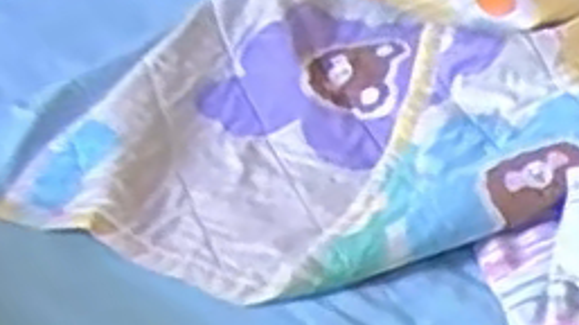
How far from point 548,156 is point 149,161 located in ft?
1.217

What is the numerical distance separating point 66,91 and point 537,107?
1.560ft

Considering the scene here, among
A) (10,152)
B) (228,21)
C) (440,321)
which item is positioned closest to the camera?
(440,321)

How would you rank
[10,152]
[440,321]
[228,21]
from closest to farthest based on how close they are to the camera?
[440,321], [10,152], [228,21]

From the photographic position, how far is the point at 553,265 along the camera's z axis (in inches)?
43.12

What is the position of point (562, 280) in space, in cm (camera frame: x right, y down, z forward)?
(23.4, 10.2, 107.9)

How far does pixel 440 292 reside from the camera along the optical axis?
43.68 inches

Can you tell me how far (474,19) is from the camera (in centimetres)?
130.4

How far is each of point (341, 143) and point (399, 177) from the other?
0.092 metres

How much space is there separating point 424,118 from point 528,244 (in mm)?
184

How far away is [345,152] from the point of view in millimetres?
1246

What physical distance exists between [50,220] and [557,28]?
1.766 feet

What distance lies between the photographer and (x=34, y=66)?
132.7 centimetres

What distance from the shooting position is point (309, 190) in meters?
1.171

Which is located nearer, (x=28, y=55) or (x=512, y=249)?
(x=512, y=249)

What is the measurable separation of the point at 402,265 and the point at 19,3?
0.557m

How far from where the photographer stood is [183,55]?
4.379ft

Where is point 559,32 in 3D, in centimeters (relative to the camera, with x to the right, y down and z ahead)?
(27.5, -13.2, 127.2)

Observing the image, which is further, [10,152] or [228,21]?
[228,21]

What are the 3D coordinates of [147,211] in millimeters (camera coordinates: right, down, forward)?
(-129, 44, 1156)

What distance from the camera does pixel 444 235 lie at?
1.130 m

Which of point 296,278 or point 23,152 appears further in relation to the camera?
point 23,152

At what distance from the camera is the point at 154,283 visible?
1.120 m
